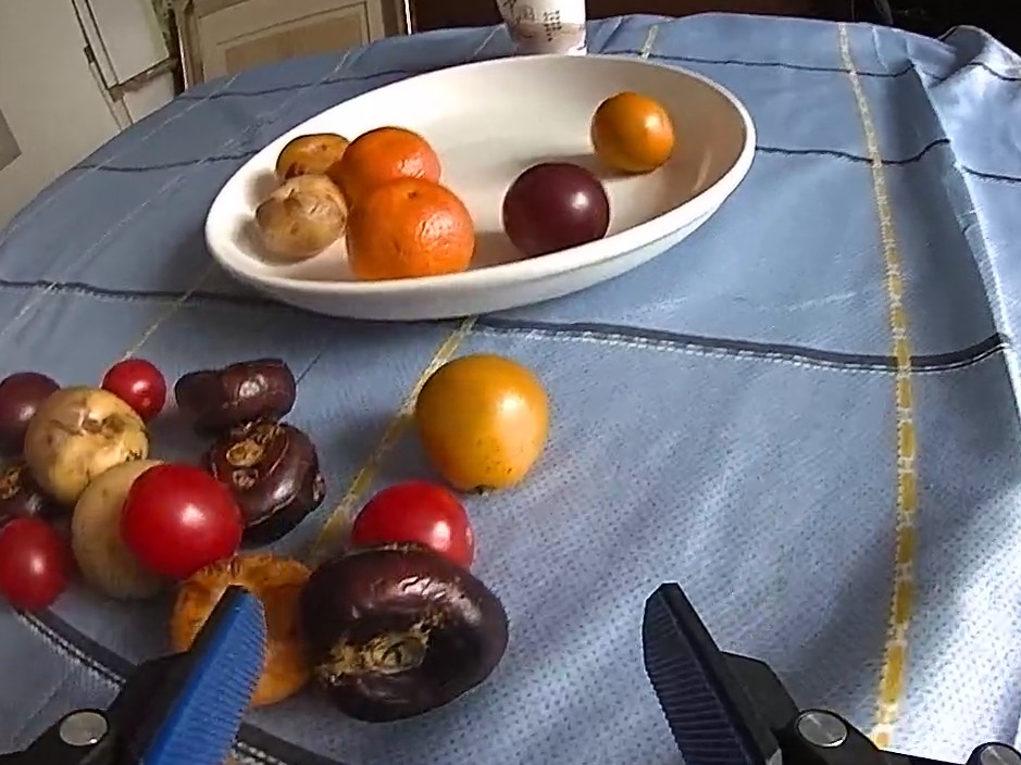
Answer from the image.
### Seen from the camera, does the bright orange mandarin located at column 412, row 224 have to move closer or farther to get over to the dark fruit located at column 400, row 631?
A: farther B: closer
B

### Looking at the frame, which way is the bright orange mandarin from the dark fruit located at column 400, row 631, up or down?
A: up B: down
A

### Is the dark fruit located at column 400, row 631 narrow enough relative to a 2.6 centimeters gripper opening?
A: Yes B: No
B

